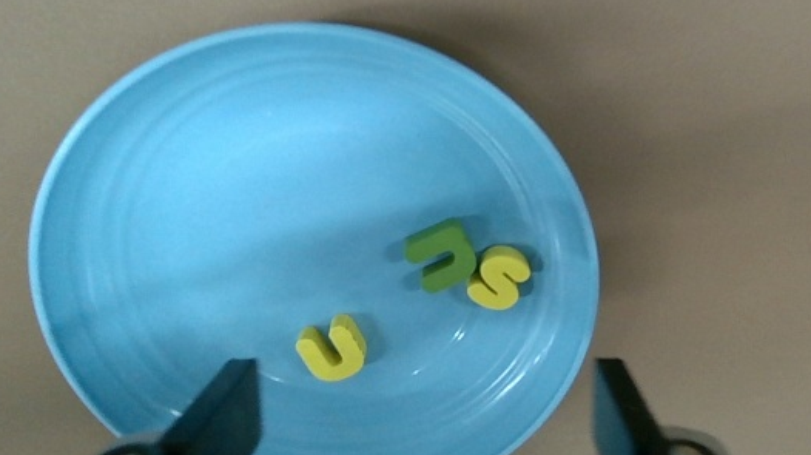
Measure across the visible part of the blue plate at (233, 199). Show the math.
Actual span ≈ 19.3 cm
Edges: (70, 131), (561, 395)
Span in the image = √((561 - 70)² + (395 - 131)²) = 557 px
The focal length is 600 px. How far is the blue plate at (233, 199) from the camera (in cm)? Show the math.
Distance from the camera = focal length × actual span / span in the image = 600 × 19.3 / 557 = 20.8 cm
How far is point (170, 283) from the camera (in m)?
0.225
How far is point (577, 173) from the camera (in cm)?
22.9
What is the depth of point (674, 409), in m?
0.268
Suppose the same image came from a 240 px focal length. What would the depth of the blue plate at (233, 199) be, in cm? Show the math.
Distance from the camera = focal length × actual span / span in the image = 240 × 19.3 / 557 = 8.3 cm
